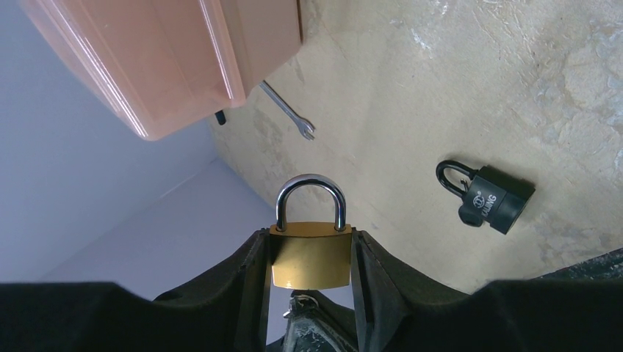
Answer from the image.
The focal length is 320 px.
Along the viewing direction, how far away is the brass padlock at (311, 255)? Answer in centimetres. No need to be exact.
Around 14 cm
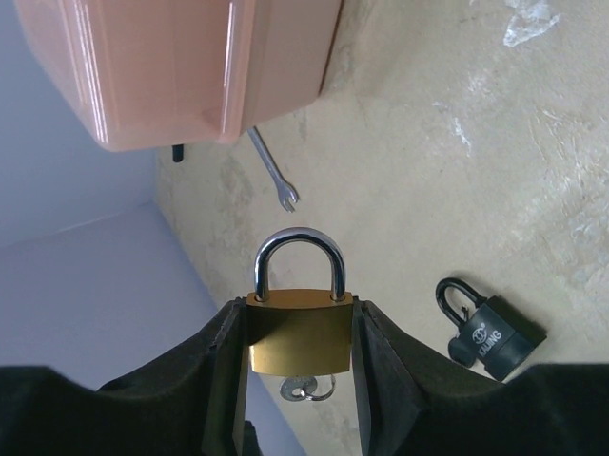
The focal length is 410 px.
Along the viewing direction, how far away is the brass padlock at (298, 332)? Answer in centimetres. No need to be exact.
Around 14 cm
